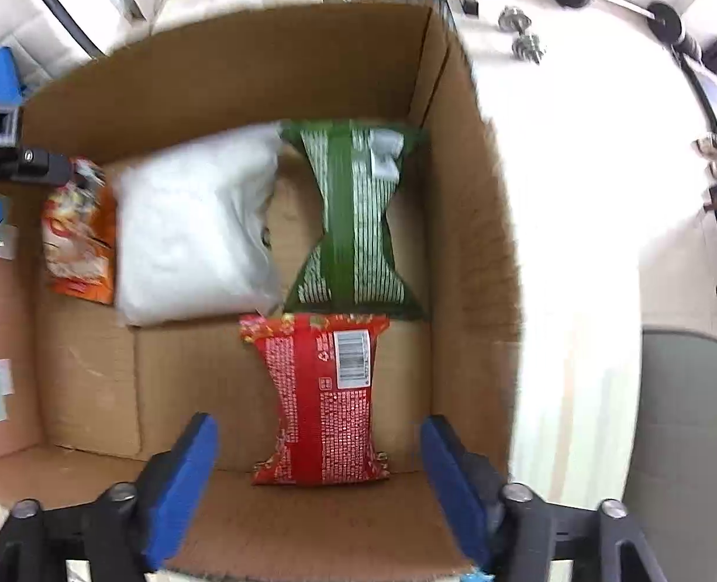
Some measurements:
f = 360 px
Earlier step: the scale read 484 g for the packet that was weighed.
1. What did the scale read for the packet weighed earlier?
484 g
2. The spot at pixel (x=334, y=142) is how far from the white pillow pack at (x=197, y=232)? A rough figure will do.
around 3 inches
3. In three-dimensional space, how far apart are the green bag at (x=355, y=221) and the open cardboard box at (x=233, y=63)? A rough figure will do.
around 4 inches
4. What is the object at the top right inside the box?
A green snack packet
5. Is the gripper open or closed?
It is open
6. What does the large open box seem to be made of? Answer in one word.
Cardboard
7. the depth at the green bag at (x=355, y=221)? A rough figure will do.
around 7 inches
